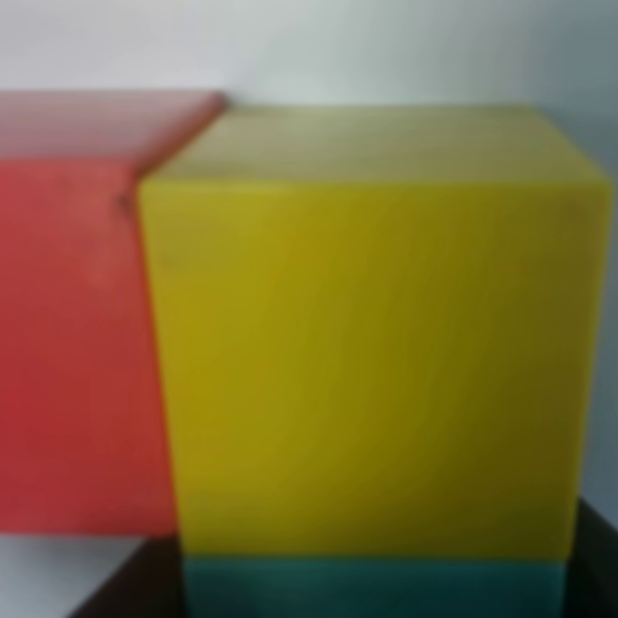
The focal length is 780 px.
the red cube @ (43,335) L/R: left
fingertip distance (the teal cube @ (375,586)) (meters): 0.029
